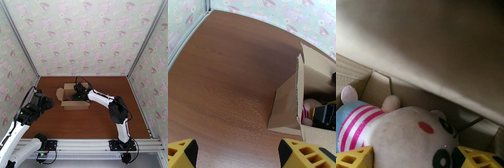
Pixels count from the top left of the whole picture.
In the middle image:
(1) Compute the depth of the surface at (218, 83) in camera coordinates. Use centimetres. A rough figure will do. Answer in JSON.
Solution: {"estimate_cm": 34}
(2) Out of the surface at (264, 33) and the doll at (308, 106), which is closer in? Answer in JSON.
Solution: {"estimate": "doll at (308, 106)"}
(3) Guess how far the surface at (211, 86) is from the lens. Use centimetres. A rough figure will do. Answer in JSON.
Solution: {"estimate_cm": 33}
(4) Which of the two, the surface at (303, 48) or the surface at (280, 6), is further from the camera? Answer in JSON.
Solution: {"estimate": "surface at (280, 6)"}
